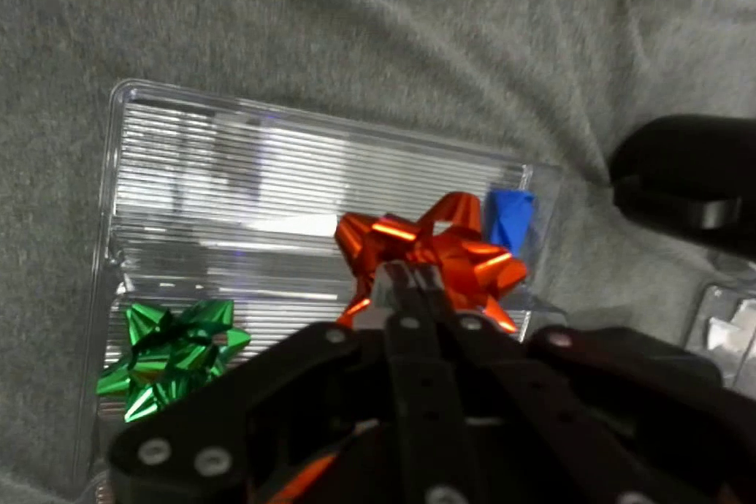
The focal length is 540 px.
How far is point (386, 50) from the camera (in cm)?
28.7
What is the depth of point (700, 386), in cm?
10.6
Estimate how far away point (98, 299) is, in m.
0.266
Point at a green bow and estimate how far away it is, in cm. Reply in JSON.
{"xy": [185, 345], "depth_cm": 21.8}
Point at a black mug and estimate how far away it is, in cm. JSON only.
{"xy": [697, 165], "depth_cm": 32.2}
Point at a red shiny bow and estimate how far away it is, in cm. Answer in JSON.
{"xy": [376, 239], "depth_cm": 16.7}
